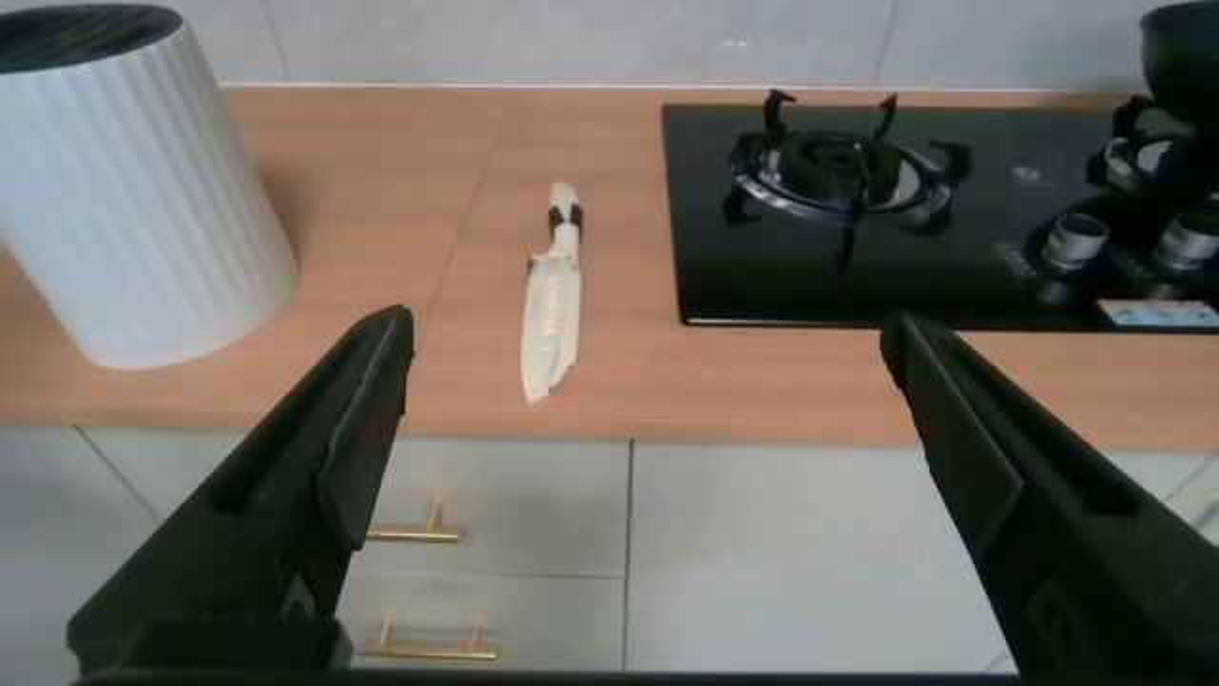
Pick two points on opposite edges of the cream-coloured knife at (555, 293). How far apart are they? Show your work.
Actual size ~ 4.4 cm
Edge pixels: (524, 291), (579, 295)
Size in pixels = sqrt((579 - 524)**2 + (295 - 291)**2) = 55 px
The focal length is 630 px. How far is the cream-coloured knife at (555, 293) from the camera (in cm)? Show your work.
Depth = focal length * actual size / size in pixels = 630 * 4.4 / 55 = 50.4 cm
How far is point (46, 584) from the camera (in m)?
0.665
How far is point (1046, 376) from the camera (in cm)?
44.0
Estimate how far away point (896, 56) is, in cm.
82.5
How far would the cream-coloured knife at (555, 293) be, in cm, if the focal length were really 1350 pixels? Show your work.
Depth = focal length * actual size / size in pixels = 1350 * 4.4 / 55 = 108.0 cm
